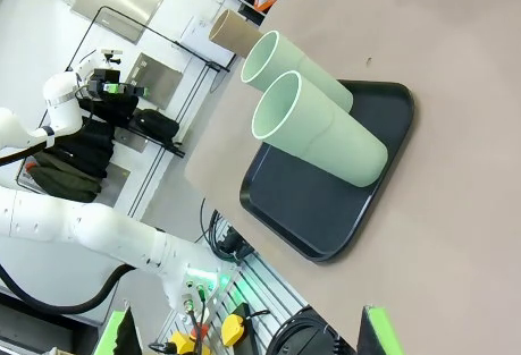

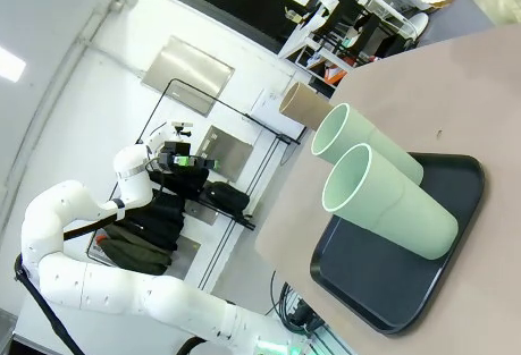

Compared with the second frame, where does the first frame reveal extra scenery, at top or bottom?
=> bottom
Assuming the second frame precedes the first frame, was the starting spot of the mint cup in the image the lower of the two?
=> yes
